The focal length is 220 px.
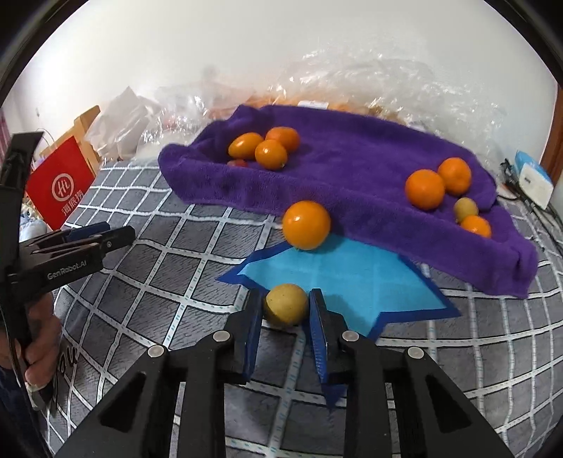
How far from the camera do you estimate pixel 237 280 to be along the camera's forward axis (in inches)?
5.62

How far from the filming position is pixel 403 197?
187 mm

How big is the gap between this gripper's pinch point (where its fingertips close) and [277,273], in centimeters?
2.3

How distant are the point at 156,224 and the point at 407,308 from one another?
22.4cm

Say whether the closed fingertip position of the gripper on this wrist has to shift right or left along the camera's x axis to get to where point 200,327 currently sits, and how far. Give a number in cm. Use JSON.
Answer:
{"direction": "left", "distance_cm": 5.4}

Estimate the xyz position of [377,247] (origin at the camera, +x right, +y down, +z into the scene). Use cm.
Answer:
(7.0, 0.6, 15.6)

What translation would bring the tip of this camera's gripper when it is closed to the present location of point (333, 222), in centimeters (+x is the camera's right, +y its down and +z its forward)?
(3.4, -4.9, 2.9)

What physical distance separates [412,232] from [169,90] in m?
0.450

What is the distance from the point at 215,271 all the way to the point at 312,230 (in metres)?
0.074

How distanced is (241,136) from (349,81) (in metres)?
0.249

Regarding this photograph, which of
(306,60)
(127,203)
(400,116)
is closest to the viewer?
(127,203)

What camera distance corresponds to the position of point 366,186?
0.653 feet

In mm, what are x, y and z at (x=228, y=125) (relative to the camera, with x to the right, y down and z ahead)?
(-72, -144, 243)

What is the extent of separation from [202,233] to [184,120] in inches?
9.86

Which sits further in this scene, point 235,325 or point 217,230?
point 217,230

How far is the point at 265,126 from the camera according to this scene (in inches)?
11.33

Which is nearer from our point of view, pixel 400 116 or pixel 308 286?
pixel 308 286

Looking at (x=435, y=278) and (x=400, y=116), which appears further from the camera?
(x=400, y=116)

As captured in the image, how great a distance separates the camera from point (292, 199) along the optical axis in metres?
0.160

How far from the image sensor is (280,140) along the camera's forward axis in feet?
0.743

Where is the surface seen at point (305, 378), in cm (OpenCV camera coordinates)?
(1.1, 7.5, 9.9)

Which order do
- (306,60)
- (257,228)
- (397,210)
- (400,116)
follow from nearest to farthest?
(397,210) → (257,228) → (400,116) → (306,60)

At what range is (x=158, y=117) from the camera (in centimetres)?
28.7

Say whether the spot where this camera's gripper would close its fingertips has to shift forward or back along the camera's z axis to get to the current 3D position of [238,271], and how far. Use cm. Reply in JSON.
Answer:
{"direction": "forward", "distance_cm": 1.9}

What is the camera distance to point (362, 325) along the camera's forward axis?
0.119 meters

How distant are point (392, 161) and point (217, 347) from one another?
0.263m

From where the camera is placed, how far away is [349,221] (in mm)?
151
